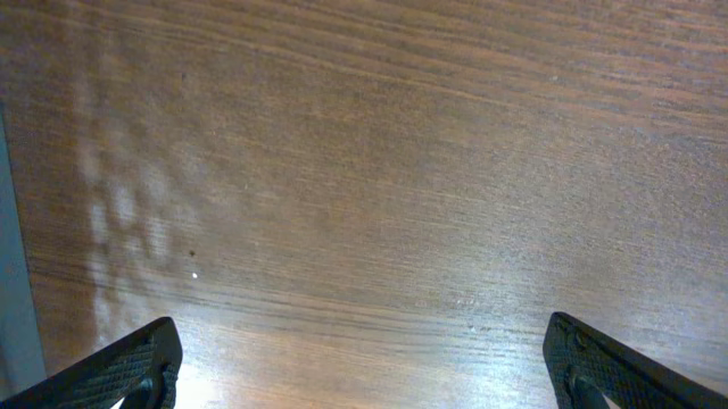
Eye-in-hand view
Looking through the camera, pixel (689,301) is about 22 cm away.
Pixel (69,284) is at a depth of 25 cm.
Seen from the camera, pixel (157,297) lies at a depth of 25 cm.
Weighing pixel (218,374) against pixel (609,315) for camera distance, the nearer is pixel (609,315).
